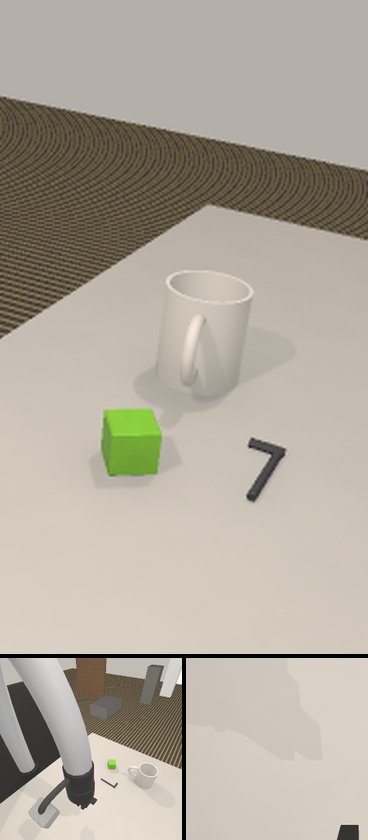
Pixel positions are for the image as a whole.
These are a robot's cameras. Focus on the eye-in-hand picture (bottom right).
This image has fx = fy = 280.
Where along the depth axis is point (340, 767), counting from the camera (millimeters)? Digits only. 190
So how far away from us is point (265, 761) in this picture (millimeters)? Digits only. 205
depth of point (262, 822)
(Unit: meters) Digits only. 0.226
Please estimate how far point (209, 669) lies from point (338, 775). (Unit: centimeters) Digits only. 11.8
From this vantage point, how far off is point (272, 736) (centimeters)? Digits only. 19.6
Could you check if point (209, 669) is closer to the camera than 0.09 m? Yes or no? no
